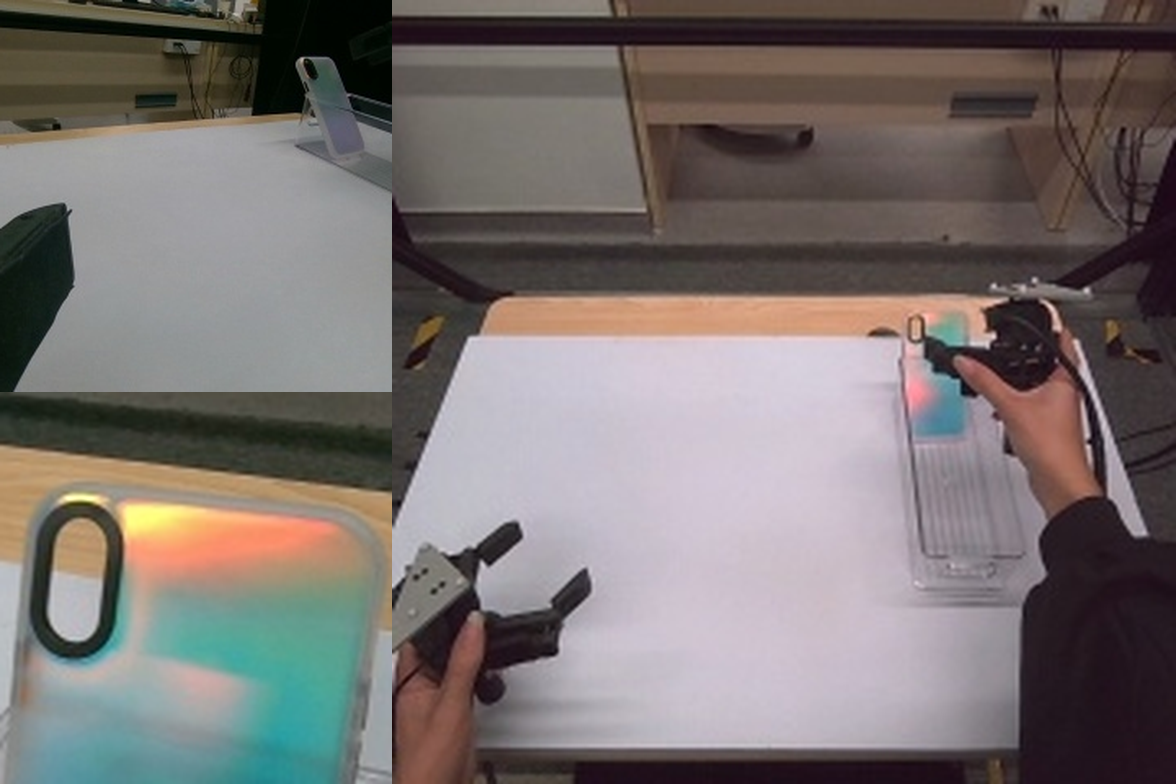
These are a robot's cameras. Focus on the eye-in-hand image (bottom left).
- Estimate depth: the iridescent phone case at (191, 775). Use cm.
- Roughly 14.4 centimetres from the viewpoint.
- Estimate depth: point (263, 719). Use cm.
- Roughly 14.1 centimetres from the viewpoint.
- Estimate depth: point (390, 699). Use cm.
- Roughly 24.5 centimetres from the viewpoint.
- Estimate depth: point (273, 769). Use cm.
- Roughly 14.1 centimetres from the viewpoint.
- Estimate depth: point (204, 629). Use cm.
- Roughly 14.2 centimetres from the viewpoint.
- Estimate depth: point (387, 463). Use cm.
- Roughly 132.6 centimetres from the viewpoint.
